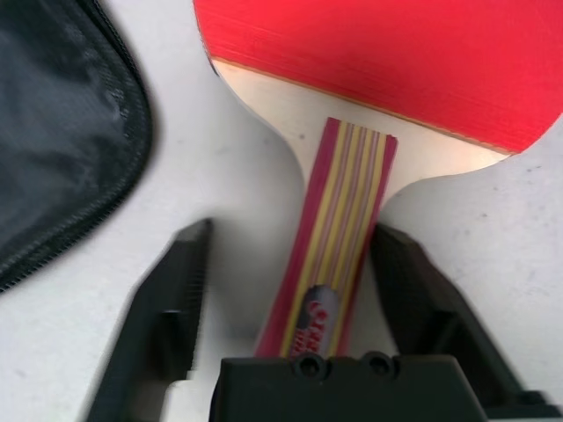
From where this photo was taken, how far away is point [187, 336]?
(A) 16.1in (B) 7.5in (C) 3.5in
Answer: (C)
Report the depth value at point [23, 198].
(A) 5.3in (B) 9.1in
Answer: (A)
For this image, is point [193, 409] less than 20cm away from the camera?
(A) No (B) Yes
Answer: (B)
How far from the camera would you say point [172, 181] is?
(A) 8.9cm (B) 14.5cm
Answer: (B)
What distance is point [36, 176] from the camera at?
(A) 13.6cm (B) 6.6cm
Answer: (A)
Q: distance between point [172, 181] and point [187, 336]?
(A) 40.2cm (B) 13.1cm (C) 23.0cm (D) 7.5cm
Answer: (D)
